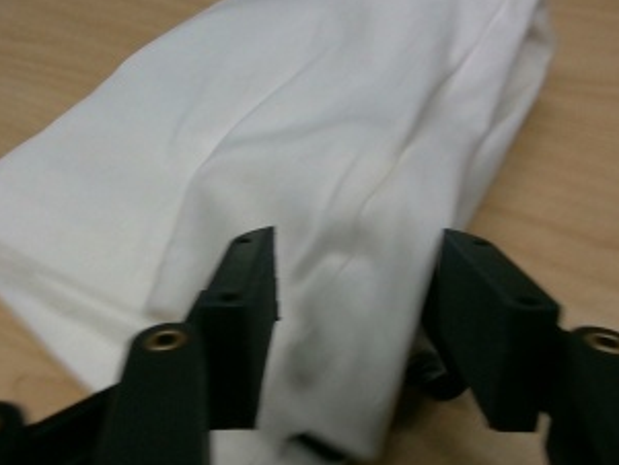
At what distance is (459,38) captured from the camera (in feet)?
0.505

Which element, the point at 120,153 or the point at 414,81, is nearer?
the point at 414,81

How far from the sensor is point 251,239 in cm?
9.4

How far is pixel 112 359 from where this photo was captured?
0.132m

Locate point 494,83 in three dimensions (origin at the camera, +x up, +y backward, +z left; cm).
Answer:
(4.9, -14.5, -6.1)

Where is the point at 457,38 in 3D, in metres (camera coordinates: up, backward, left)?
(0.067, -0.154, -0.051)

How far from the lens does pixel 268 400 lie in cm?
9.5

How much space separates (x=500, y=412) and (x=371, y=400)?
0.027 m

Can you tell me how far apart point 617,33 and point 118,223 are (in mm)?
235

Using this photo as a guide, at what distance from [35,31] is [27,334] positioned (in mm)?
208

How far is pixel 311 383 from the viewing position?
0.307ft

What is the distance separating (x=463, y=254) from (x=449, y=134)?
5.4 cm

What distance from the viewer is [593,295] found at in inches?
5.22

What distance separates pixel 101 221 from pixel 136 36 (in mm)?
153

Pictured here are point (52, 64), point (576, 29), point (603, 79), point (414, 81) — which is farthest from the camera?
point (52, 64)

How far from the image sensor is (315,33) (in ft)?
0.547

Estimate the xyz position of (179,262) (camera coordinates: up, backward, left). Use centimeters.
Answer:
(-0.8, -11.9, 3.4)

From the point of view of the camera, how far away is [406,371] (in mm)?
103

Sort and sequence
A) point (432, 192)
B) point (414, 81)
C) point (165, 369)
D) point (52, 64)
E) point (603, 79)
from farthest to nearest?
point (52, 64) > point (603, 79) > point (414, 81) > point (432, 192) > point (165, 369)

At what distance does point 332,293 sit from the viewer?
98 mm

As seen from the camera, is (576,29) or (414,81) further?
(576,29)

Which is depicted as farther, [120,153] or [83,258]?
[120,153]

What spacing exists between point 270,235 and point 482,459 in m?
0.077
